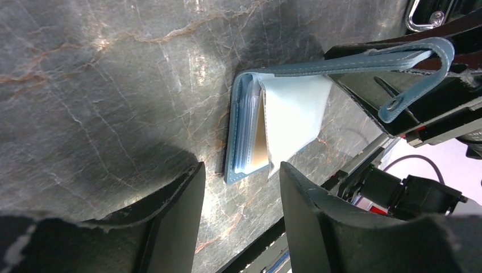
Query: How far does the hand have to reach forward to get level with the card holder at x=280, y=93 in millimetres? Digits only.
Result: 43
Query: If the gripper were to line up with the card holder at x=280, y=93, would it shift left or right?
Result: right
